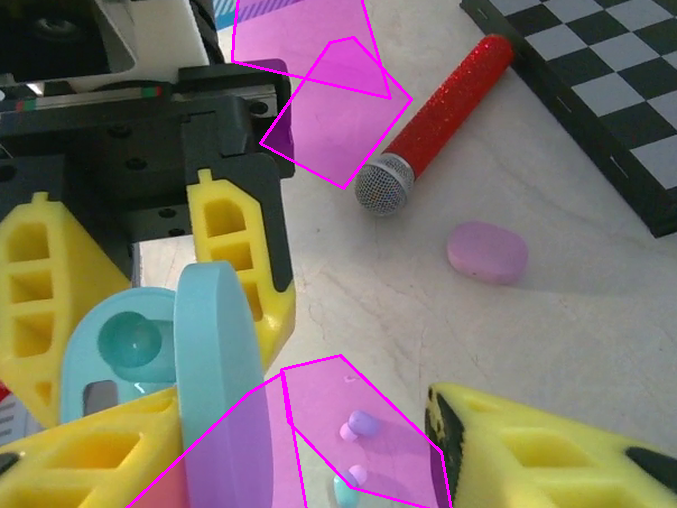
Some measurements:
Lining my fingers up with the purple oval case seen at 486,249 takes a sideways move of 0.128 m to the right.
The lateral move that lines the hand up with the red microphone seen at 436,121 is 0.108 m to the right.
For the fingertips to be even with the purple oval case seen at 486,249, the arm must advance 0.229 m.
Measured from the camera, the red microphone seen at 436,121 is 0.396 m away.
